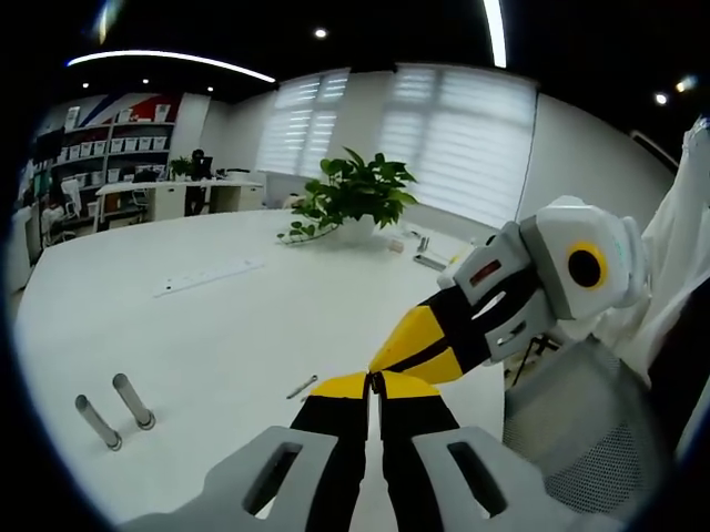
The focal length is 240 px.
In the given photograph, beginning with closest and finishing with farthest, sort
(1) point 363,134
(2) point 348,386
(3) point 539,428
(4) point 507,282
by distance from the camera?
(2) point 348,386
(4) point 507,282
(3) point 539,428
(1) point 363,134

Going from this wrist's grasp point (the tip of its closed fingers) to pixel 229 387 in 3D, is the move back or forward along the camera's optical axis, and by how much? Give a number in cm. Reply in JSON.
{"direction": "forward", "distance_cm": 9.4}

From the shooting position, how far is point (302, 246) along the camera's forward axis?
737 mm

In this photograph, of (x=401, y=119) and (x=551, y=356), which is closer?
(x=551, y=356)

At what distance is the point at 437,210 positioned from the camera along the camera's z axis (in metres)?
2.231

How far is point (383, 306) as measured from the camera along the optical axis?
1.613 ft

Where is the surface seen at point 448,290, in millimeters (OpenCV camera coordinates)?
(45, 11, 129)

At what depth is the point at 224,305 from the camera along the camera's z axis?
13.65 inches

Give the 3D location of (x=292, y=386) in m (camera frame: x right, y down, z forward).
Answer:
(-0.092, 0.138, 0.245)

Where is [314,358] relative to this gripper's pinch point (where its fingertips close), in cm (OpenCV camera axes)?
(-8.0, 6.2, 18.5)

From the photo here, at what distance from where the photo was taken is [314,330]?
1.179ft

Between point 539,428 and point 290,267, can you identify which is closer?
point 539,428

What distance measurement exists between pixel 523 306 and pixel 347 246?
750mm

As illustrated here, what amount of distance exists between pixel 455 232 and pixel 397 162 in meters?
1.620

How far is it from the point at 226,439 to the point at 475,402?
0.315m

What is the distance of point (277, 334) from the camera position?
32.7cm

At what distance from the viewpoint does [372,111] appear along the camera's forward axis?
2333mm

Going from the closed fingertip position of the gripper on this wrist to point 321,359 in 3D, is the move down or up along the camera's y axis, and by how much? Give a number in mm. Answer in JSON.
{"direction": "down", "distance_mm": 64}

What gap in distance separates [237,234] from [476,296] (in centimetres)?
78.0

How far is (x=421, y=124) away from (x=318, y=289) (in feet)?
7.822

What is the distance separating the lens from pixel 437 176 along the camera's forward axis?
85.66 inches

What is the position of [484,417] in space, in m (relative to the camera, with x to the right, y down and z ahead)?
(0.156, 0.200, 0.247)

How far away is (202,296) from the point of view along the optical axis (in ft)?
1.136

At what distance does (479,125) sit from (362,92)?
1509 millimetres

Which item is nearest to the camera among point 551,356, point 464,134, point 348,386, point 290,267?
point 348,386

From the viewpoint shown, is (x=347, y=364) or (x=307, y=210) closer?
(x=347, y=364)

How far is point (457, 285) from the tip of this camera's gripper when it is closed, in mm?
70
